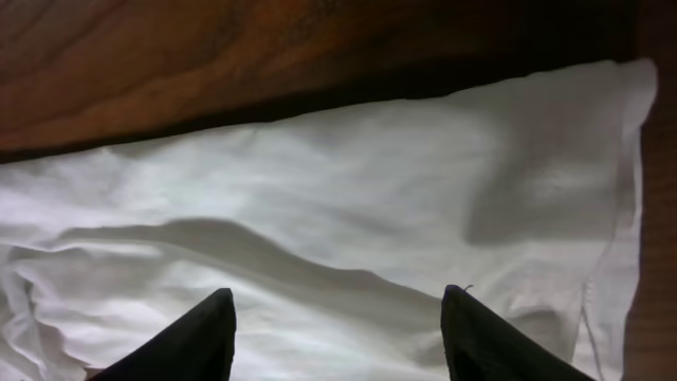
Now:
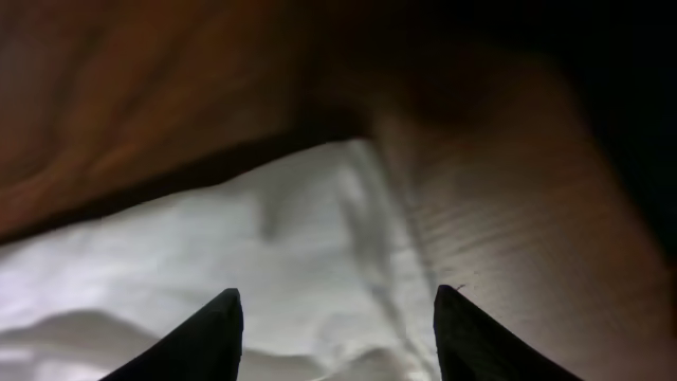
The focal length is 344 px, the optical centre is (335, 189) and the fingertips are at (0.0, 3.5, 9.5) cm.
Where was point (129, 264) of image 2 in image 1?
[289, 175]
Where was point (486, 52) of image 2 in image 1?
out of view
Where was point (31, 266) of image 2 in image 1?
[176, 163]
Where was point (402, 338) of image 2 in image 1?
[582, 303]
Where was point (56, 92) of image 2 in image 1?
out of view
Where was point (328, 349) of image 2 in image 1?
[502, 298]
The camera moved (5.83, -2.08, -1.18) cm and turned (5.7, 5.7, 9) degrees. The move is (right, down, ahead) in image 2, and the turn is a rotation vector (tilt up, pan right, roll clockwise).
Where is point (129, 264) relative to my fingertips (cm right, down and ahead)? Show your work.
In image 1: (289, 175)
Lens distortion: small
With the camera's turn undone = (289, 175) rotated by (-5.7, -5.7, -9) degrees = (255, 219)
Parallax in x = 255 - 129 = 126 px
Pixels from centre = 255 - 335 = -80 px
Depth = (focal length × move right - pixels from centre × move ahead) / parallax = (344 × 5.83 - (-80) × (-1.18)) / 126 = (2005.52 - 94.4) / 126 = 1911.12 / 126 = 15.2 cm
Right of the camera = (x - centre x) × depth / focal length = (129 - 335) × 15.2 / 344 = -9.1 cm
Down from the camera = (y - centre y) × depth / focal length = (264 - 189) × 15.2 / 344 = 3.3 cm
From the fingertips = (right, down, depth) - fingertips = (-9.1, 3.3, 15.2) - (0.0, 3.5, 9.5) = (-9.1, -0.2, 5.7) cm
Between the fingers? no
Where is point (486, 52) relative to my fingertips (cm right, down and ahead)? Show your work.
In image 1: out of view, so can't triangulate
Depth by eye ≈ 9.7 cm
Right of the camera = (x - centre x) × depth / focal length = (486 - 335) × 9.7 / 344 = 4.3 cm
Down from the camera = (y - centre y) × depth / focal length = (52 - 189) × 9.7 / 344 = -3.9 cm
From the fingertips = (right, down, depth) - fingertips = (4.3, -3.9, 9.7) - (0.0, 3.5, 9.5) = (4.3, -7.4, 0.2) cm
Between the fingers? no
